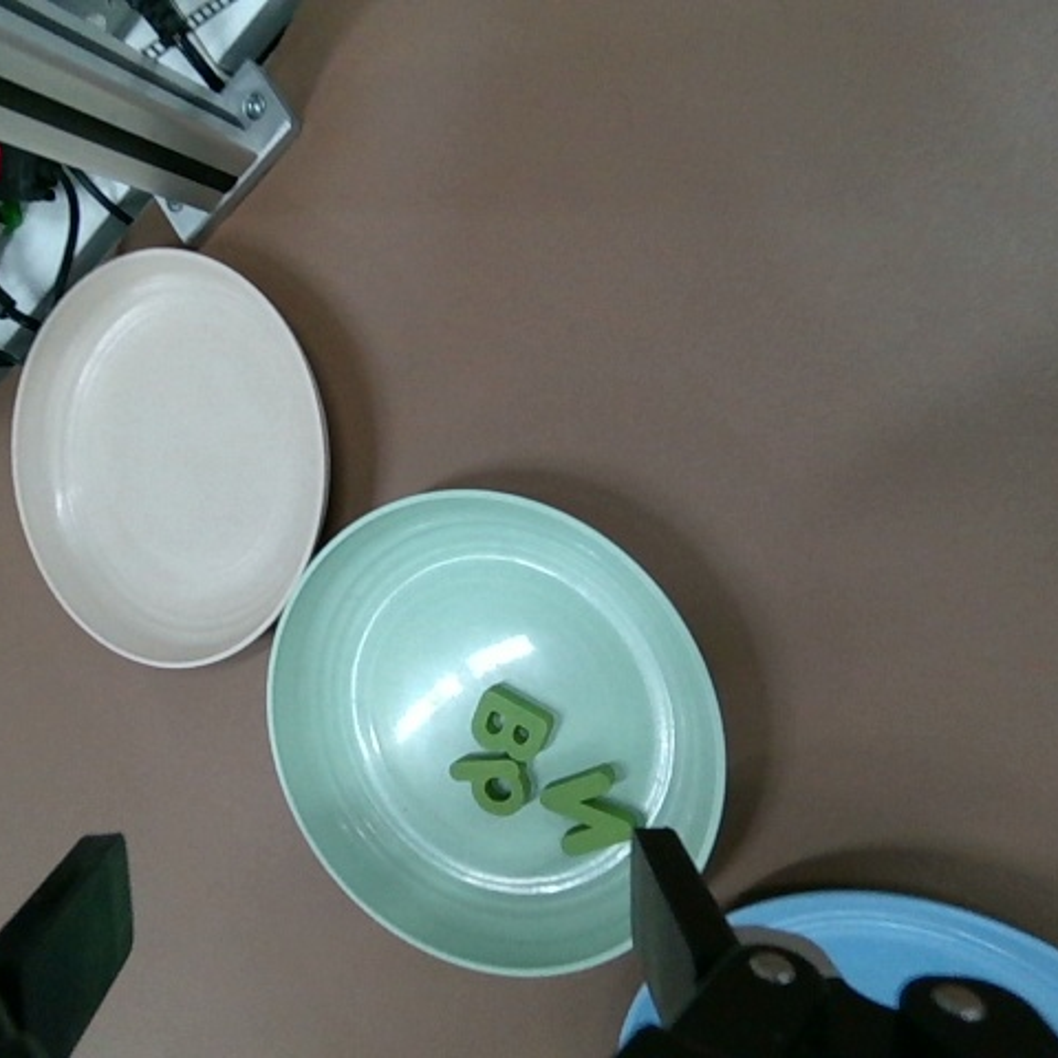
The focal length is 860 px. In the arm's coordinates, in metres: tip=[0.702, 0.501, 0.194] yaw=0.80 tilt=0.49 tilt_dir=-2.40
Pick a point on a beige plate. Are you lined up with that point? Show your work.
Beige plate: at (166, 452)
Going straight down, the gripper lands at: (633, 648)
Error right in the picture: about -0.237 m
Error up in the picture: about 0.078 m
Picture right, in the arm's axes = (cos(yaw), sin(yaw)) = (cos(0.80), sin(0.80)) = (0.697, 0.717)
Picture up, in the arm's axes = (-sin(yaw), cos(yaw)) = (-0.717, 0.697)
Move = error right * picture right + error up * picture up = -0.237 * (0.697, 0.717) + 0.078 * (-0.717, 0.697) = (-0.221, -0.116) m
New position = tip + move = (0.702, 0.501) + (-0.221, -0.116) = (0.481, 0.385) m
Length of the move = sqrt((-0.221)^2 + (-0.116)^2) = 0.250 m
Lined up (within 0.02 m)? 0.250 >= 0.02, so no
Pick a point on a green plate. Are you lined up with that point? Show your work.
Green plate: at (393, 640)
Going straight down, the gripper lands at: (633, 648)
Error right in the picture: about -0.107 m
Error up in the picture: about -0.006 m
Picture right, in the arm's axes = (cos(yaw), sin(yaw)) = (cos(0.80), sin(0.80)) = (0.697, 0.717)
Picture up, in the arm's axes = (-sin(yaw), cos(yaw)) = (-0.717, 0.697)
Move = error right * picture right + error up * picture up = -0.107 * (0.697, 0.717) + (-0.006) * (-0.717, 0.697) = (-0.070, -0.081) m
New position = tip + move = (0.702, 0.501) + (-0.070, -0.081) = (0.632, 0.420) m
Length of the move = sqrt((-0.070)^2 + (-0.081)^2) = 0.107 m
Lined up (within 0.02 m)? 0.107 >= 0.02, so no
